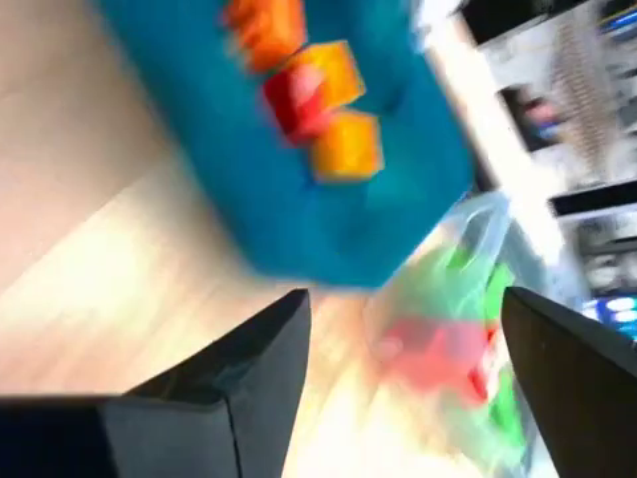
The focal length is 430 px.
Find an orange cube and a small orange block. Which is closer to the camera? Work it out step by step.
Orange cube: at (348, 148), depth ≈ 22.2 cm
Small orange block: at (264, 21), depth ≈ 19.7 cm
Comparison: 19.7 < 22.2
Closer: small orange block
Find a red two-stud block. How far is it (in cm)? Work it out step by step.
Position in the image: (295, 90)
Opposite edges: (285, 68), (318, 134)
Span in pixels = √((318 - 285)² + (134 - 68)²) = 74 px
Real span ≈ 3.5 cm
Depth = focal length · real span / span in pixels = 430 · 3.5 / 74 = 20.3 cm
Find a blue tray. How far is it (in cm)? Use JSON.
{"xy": [303, 250], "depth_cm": 18.4}
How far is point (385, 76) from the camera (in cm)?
25.6
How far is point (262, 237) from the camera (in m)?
0.194
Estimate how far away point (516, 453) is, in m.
0.276
